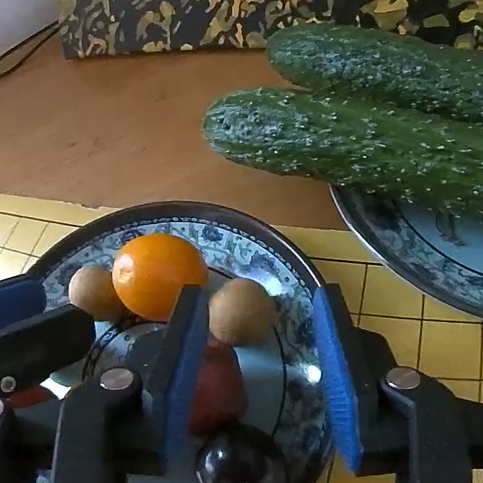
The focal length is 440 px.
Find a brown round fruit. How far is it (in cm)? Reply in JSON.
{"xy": [240, 311], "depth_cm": 13.8}
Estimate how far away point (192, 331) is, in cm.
9.8
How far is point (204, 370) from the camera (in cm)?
11.8
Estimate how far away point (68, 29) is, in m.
0.332
